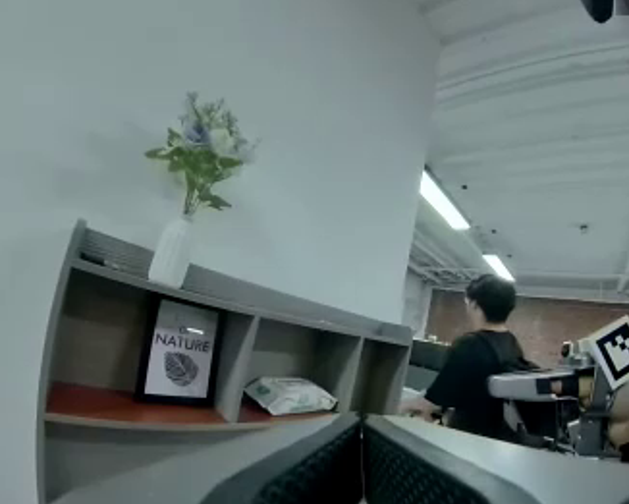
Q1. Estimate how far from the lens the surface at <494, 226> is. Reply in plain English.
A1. Approximately 3.00m.

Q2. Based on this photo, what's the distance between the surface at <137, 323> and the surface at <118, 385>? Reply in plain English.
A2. Roughly 0.12m in a straight line.

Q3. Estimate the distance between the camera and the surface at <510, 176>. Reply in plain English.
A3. Around 2.18m.

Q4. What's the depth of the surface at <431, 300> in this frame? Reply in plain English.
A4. Approximately 4.26m.

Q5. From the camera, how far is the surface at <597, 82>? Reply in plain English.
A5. About 1.10m from the camera.

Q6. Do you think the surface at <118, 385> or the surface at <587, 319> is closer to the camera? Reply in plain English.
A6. Going with the surface at <118, 385>.

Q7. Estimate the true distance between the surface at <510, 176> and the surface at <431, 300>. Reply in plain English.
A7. Straight line: 2.54m.

